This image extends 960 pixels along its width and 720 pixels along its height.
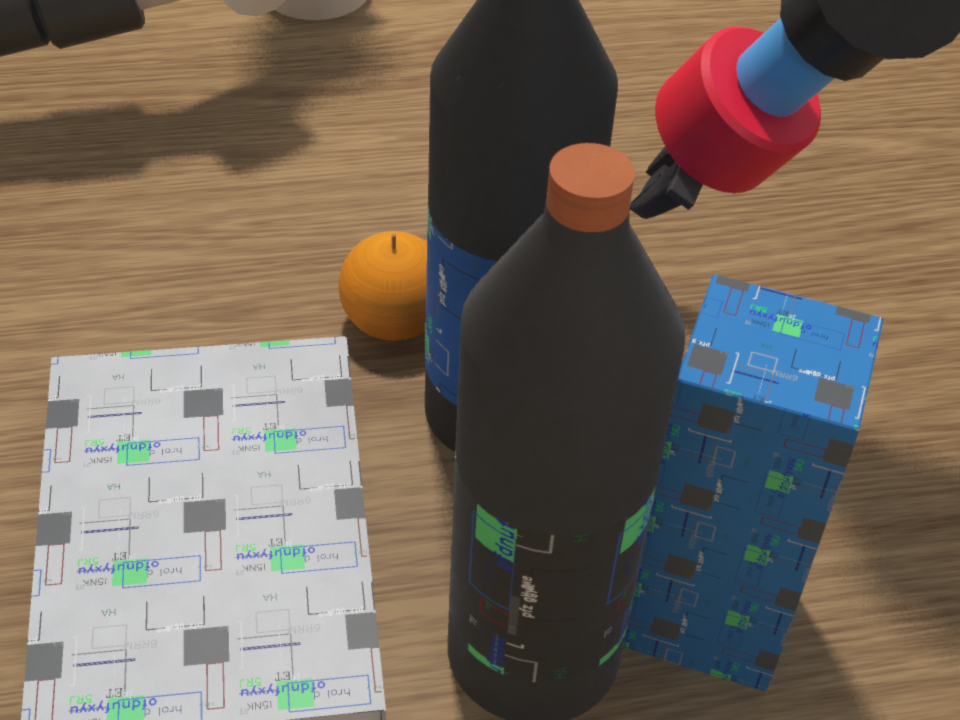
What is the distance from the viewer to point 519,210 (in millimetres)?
681

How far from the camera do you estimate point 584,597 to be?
2.072 feet

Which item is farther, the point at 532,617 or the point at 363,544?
the point at 363,544

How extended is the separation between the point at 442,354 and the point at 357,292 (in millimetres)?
92

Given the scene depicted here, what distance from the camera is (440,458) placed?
0.820 m

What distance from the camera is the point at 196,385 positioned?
0.821 m

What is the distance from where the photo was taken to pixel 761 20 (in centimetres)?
113.3

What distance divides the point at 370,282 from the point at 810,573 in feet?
0.966

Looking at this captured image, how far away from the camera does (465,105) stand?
2.143 ft

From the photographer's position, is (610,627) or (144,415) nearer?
(610,627)

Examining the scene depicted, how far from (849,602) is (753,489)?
17.6 centimetres

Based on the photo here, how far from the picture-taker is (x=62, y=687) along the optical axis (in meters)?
0.687

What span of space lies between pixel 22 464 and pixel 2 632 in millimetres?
109

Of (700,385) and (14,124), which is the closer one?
(700,385)

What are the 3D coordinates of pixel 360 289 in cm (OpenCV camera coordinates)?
(-6.9, -4.1, 84.3)

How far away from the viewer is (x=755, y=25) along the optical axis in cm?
112.8

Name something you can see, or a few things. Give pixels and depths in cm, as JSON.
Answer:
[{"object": "box", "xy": [748, 476], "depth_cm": 61.8}]

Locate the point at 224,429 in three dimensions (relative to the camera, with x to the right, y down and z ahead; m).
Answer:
(-0.140, 0.038, 0.799)
